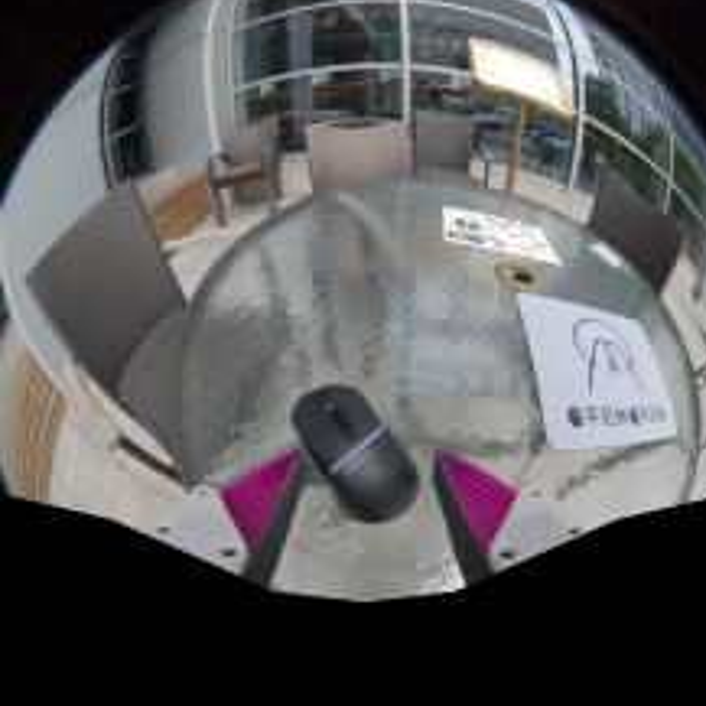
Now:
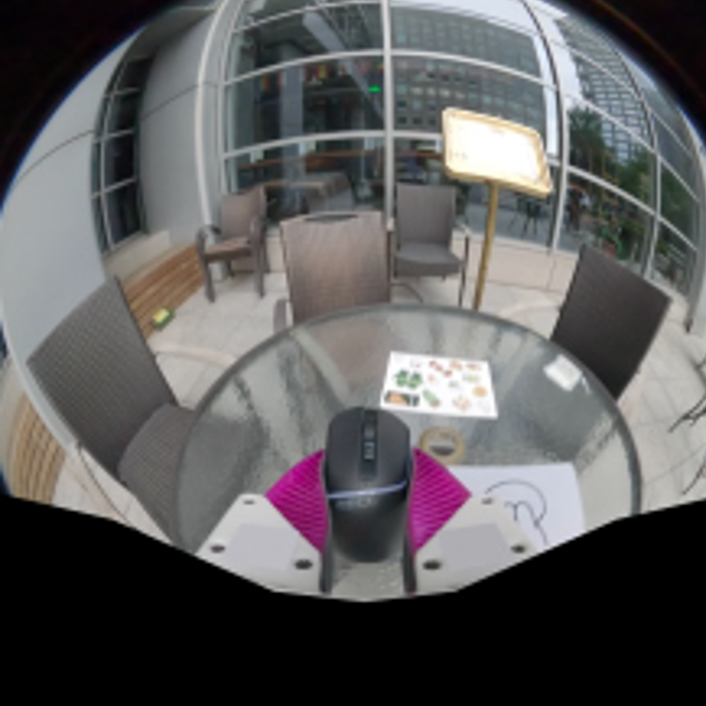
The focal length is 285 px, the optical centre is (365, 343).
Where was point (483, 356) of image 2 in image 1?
[531, 223]
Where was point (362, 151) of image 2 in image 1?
[376, 84]
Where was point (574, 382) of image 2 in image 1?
[618, 263]
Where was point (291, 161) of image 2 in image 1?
[301, 94]
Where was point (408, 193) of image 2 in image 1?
[427, 119]
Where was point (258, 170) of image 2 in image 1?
[268, 104]
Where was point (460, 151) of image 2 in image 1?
[488, 69]
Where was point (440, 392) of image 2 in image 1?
[503, 237]
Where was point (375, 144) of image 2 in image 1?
[391, 76]
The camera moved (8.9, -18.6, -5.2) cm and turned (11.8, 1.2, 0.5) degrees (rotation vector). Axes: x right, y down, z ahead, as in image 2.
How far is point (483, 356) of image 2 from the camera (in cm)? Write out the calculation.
In image 1: (531, 223)
Lens distortion: too large to triangulate
Estimated depth ≈ 60.7 cm
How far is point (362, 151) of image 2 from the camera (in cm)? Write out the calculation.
In image 1: (376, 84)
Lens distortion: too large to triangulate
Estimated depth ≈ 232.2 cm
